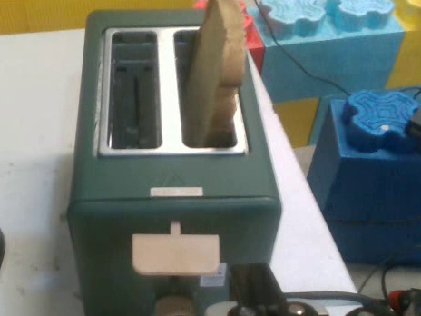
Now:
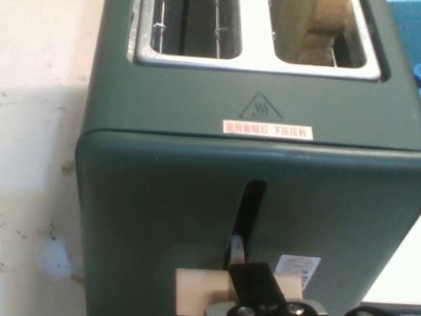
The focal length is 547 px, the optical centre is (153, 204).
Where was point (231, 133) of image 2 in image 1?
[155, 196]
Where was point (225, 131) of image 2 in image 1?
[152, 195]
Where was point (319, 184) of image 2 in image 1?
[210, 220]
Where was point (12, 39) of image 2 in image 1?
[13, 120]
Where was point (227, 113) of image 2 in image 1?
[153, 183]
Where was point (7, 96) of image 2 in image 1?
[14, 165]
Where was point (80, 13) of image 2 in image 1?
[63, 93]
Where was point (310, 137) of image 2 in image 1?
[201, 194]
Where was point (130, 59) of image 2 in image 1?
[95, 154]
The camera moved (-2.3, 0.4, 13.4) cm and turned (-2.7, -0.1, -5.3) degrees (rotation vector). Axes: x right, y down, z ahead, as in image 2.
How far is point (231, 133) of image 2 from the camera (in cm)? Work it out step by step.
In image 1: (155, 196)
Lens distortion: small
Corrected for the turn = (155, 196) rotated by (2.7, 0.1, 5.3) degrees = (158, 170)
Shift in x = 158 − 231 = -73 px
Pixels from centre = 158 − 153 = 5 px
Depth = (focal length × move right − pixels from centre × move ahead) / shift = (547 × (-2.3) − 5 × 13.4) / (-73) = (-1258.1 − 67) / (-73) = -1325.1 / (-73) = 18.2 cm
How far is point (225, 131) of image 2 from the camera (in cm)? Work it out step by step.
In image 1: (152, 195)
Lens distortion: small
Corrected for the turn = (152, 195) rotated by (2.7, 0.1, 5.3) degrees = (155, 169)
Shift in x = 155 − 225 = -70 px
Pixels from centre = 155 − 153 = 2 px
Depth = (focal length × move right − pixels from centre × move ahead) / shift = (547 × (-2.3) − 2 × 13.4) / (-70) = (-1258.1 − 26.8) / (-70) = -1284.9 / (-70) = 18.4 cm
